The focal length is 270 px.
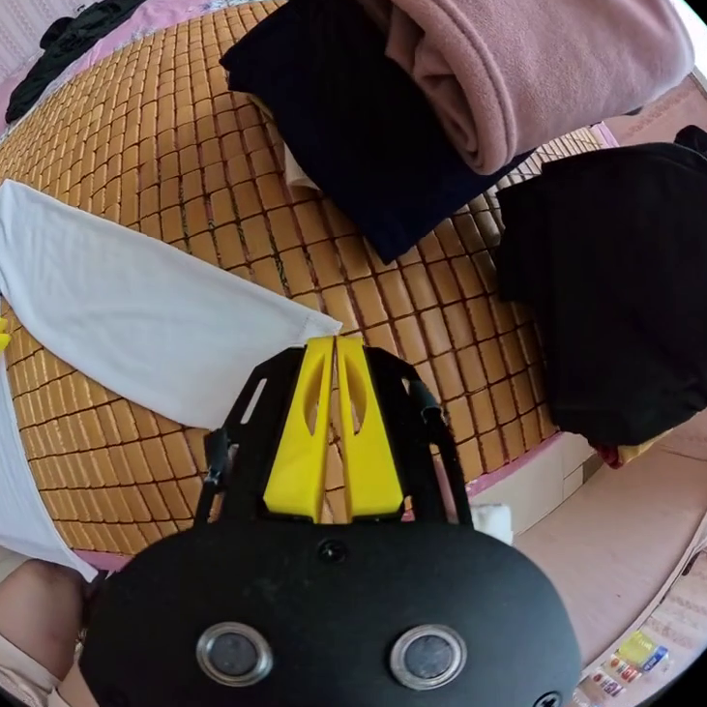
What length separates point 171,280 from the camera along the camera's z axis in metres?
0.205

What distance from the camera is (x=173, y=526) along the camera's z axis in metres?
0.200

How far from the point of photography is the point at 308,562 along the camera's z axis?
4.3 centimetres

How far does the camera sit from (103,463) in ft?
0.630

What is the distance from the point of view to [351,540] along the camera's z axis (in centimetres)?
4.7
